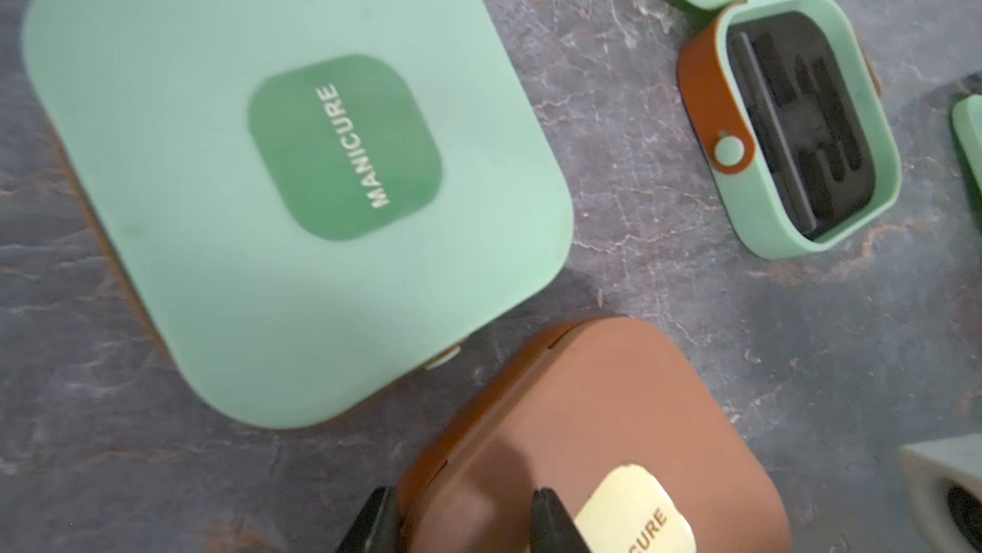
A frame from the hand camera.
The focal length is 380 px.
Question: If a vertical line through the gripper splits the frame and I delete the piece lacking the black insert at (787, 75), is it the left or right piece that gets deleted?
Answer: Left.

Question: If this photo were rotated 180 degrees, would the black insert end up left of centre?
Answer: Yes.

